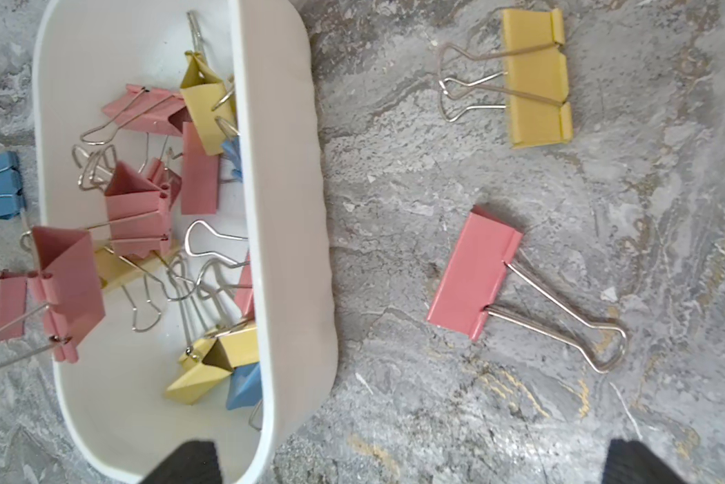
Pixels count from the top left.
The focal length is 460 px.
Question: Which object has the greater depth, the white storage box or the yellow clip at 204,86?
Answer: white storage box

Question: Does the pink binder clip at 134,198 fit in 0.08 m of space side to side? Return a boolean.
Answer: true

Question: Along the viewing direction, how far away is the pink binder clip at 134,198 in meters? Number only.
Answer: 0.257

